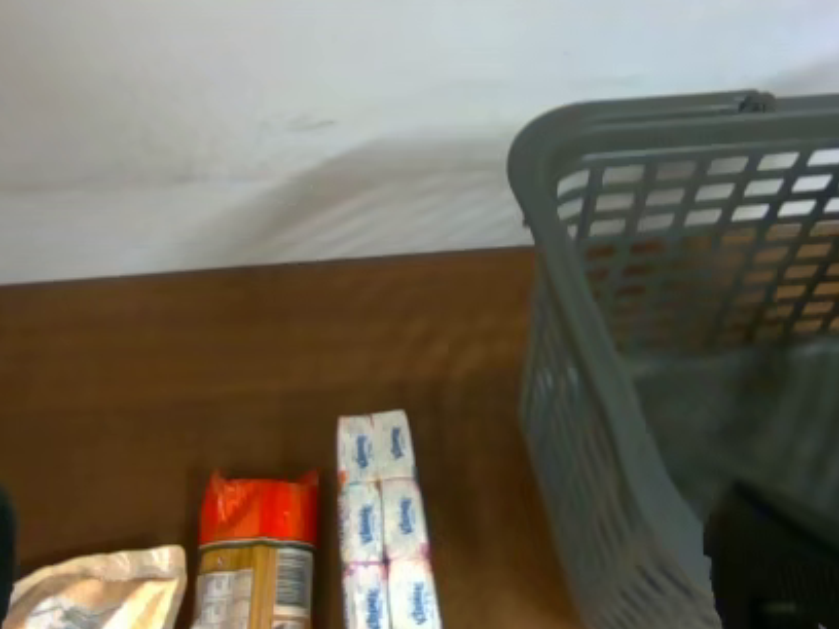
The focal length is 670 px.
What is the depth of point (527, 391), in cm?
50.9
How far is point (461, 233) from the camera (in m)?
0.69
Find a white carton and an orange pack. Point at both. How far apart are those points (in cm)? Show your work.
White carton: at (404, 502), depth ≈ 45.5 cm
Orange pack: at (256, 512), depth ≈ 48.7 cm
Difference across the image ≈ 10.9 cm
Depth difference = 48.7 − 45.5 = 3.2 cm
Distance = √(difference across the image² + depth difference²) = √(10.9² + 3.2²) = 11.4 cm
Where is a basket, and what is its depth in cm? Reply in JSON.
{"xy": [786, 340], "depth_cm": 59.9}
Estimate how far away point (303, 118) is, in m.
0.57
